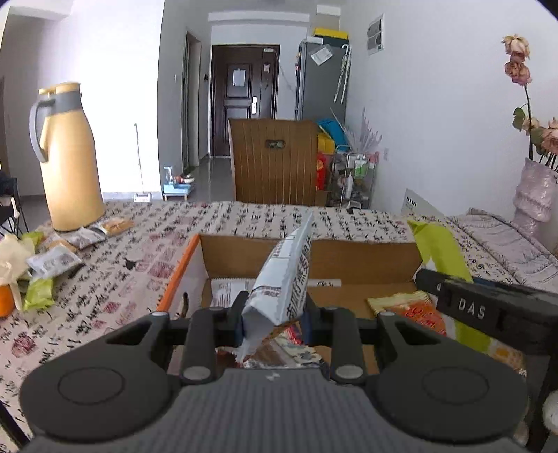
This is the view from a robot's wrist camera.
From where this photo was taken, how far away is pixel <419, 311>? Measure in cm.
26.6 cm

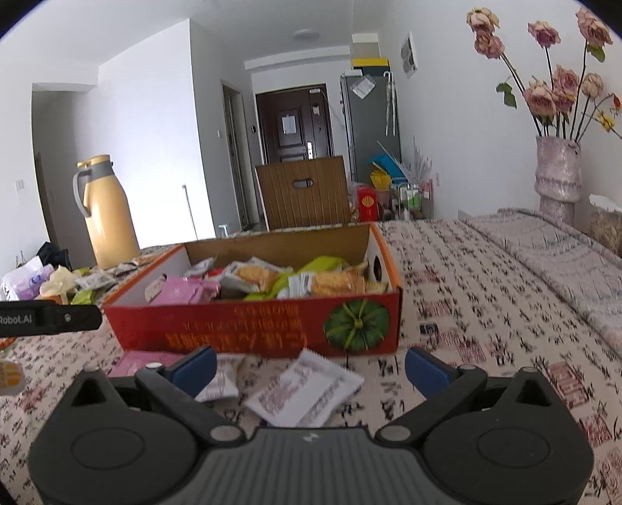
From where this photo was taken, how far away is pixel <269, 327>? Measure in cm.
25.5 cm

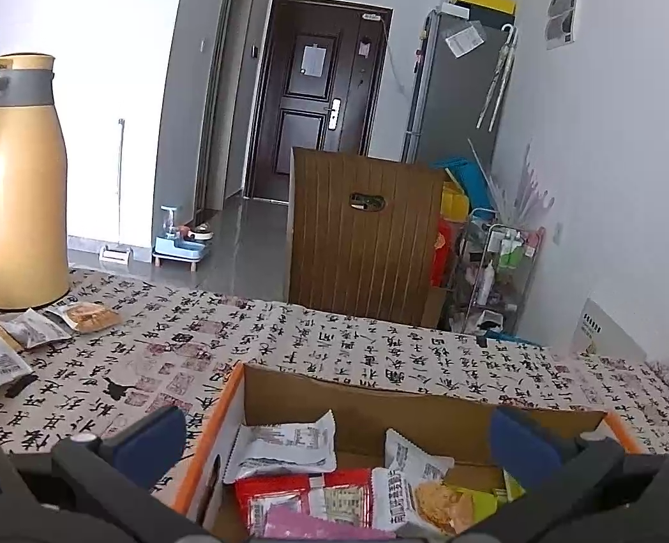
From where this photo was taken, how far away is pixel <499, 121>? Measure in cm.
280.6 cm

